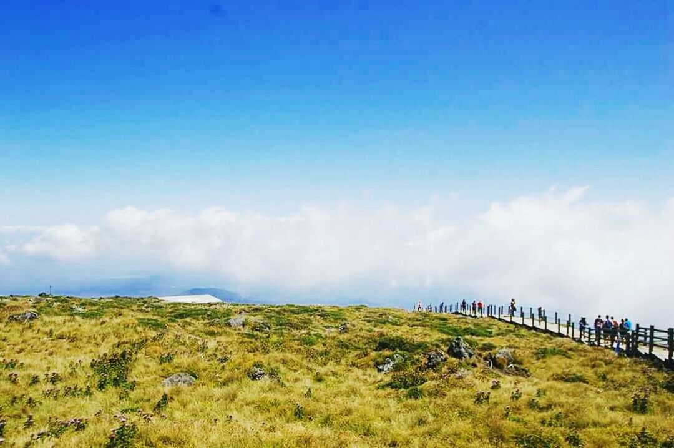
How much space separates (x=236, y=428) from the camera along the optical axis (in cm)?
1314

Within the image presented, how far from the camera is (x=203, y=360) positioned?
22.4 m

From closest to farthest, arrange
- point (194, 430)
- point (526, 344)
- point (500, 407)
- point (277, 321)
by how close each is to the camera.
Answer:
point (194, 430), point (500, 407), point (526, 344), point (277, 321)

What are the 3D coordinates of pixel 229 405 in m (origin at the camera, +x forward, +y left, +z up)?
(16.16, 3.99, -6.76)

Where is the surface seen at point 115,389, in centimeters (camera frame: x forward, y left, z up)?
(1780, 911, -678)

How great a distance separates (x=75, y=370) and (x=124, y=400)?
4.72 metres

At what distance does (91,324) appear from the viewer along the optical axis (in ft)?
96.0

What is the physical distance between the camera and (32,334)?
25.6 meters

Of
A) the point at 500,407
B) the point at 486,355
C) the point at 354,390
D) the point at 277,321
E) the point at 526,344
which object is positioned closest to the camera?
the point at 500,407

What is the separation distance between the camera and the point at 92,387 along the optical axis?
58.1 ft

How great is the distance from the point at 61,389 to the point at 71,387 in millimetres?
339

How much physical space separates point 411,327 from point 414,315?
39.4 feet

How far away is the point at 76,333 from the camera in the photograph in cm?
2627

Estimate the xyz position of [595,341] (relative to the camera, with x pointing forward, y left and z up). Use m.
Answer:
(33.81, -20.14, -9.18)

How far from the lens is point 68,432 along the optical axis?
12734 millimetres

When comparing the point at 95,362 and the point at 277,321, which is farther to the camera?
the point at 277,321

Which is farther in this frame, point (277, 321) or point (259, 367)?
point (277, 321)

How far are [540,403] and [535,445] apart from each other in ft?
14.1

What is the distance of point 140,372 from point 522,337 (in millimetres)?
30486

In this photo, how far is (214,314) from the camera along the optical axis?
41219 mm

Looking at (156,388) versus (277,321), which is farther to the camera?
(277,321)

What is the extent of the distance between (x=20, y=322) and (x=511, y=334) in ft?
125

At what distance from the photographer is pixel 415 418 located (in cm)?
1489
